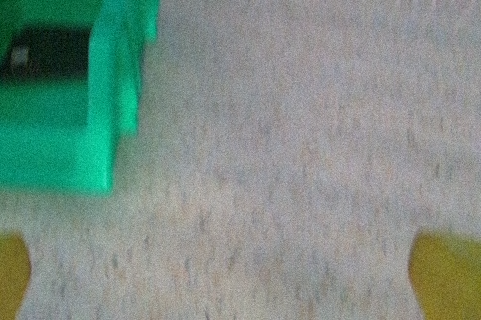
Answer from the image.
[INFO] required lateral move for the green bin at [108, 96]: Left
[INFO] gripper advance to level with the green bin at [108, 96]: 3.1 inches
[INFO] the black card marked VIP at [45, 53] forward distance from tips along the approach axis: 7.1 inches
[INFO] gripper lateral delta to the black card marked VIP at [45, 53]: Left by 4.5 inches
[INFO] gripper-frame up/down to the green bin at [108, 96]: Up by 0.2 inches
